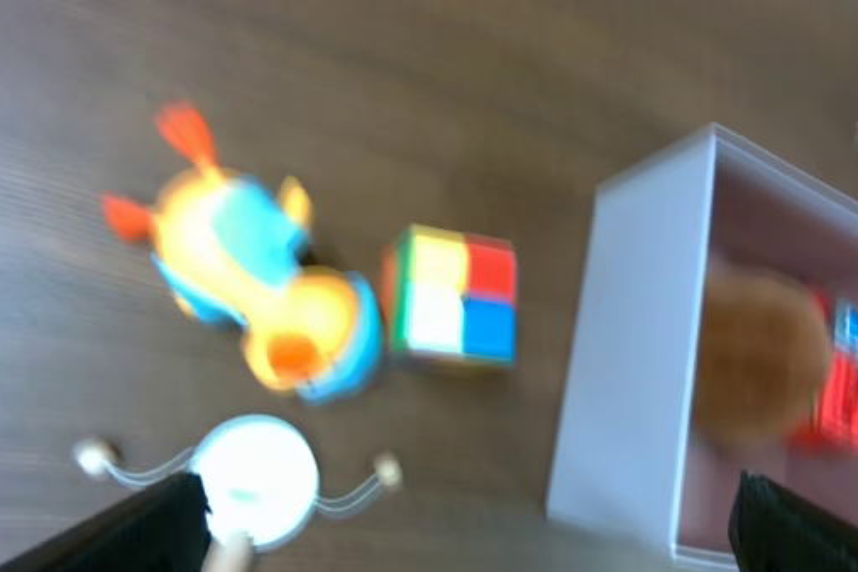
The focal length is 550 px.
Reading this photo right to left, which comes first, the multicoloured cube at (449, 269) or the brown plush?
Answer:
The brown plush
Suppose a caption reads 'the brown plush appears on the right side of the multicoloured cube at (449, 269)'. Is the caption in error?
Answer:
No
